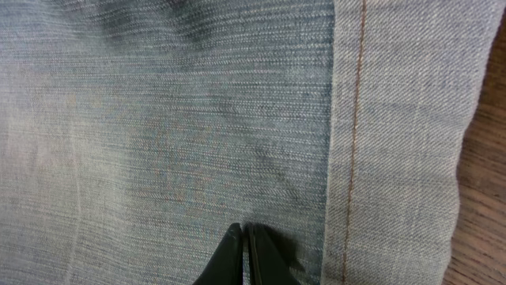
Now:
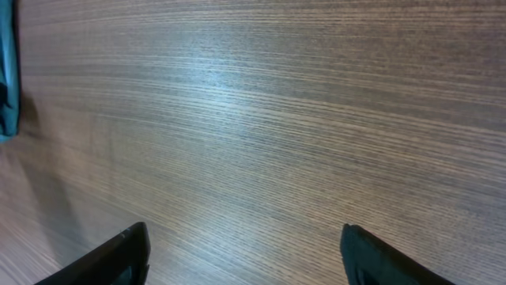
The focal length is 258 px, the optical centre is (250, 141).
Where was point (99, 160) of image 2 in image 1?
out of view
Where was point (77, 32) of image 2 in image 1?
out of view
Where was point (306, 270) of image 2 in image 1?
out of view
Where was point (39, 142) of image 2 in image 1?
out of view
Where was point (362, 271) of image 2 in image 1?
on the gripper
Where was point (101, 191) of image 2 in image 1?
out of view
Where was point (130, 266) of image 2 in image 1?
on the gripper
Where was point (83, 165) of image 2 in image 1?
out of view
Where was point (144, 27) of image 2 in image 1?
out of view
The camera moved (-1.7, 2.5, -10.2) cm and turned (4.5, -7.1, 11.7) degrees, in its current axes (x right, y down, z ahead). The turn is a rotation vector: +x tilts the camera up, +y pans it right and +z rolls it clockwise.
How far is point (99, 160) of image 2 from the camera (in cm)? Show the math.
Match in image 1: out of view, so can't triangulate
Depth by eye: about 30.7 cm
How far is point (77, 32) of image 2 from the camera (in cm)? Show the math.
Match in image 1: out of view, so can't triangulate
Depth by eye: about 30.5 cm
